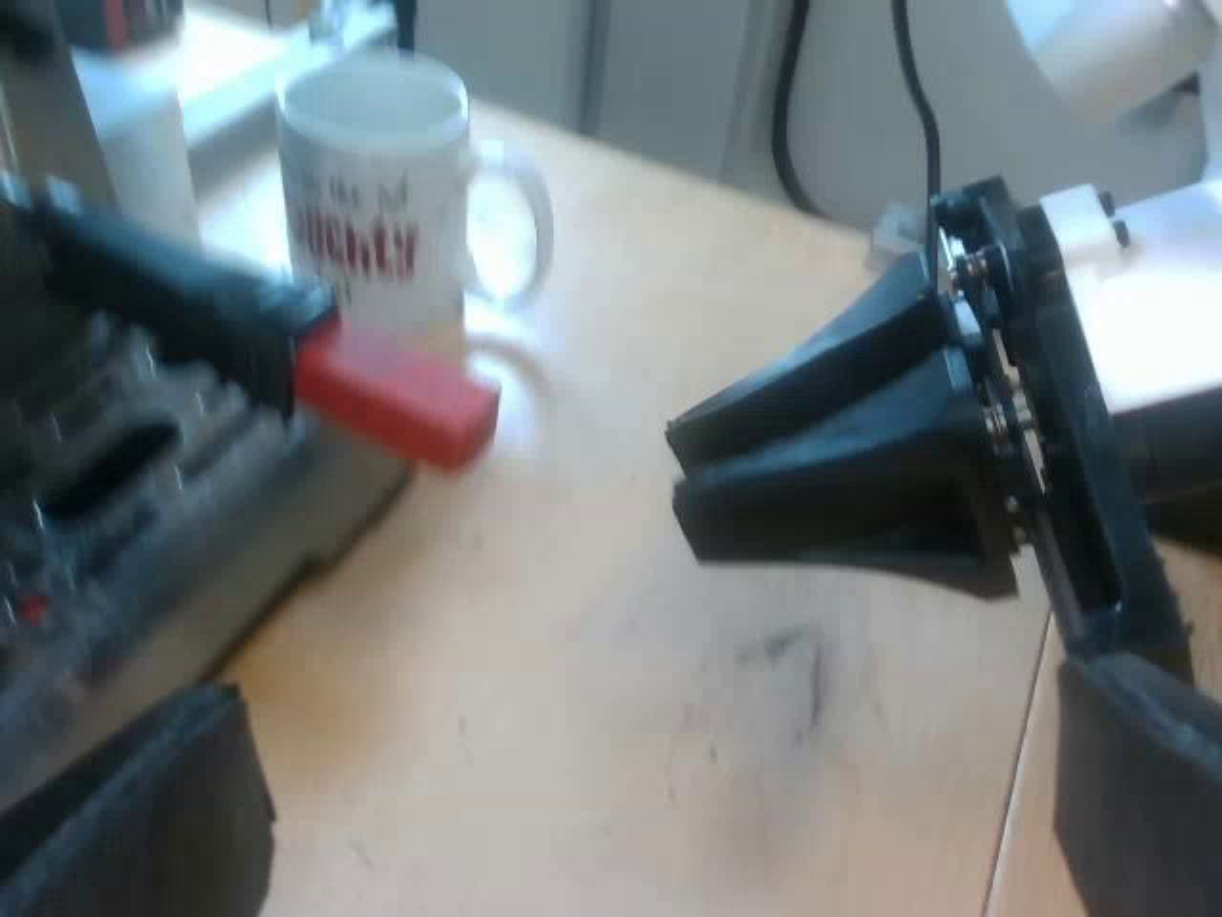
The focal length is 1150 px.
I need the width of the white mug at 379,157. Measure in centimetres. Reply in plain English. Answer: The span of the white mug at 379,157 from edge to edge is 11.0 centimetres.
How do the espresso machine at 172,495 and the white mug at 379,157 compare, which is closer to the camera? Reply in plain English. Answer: Out of the espresso machine at 172,495 and the white mug at 379,157, closest to the camera is the espresso machine.
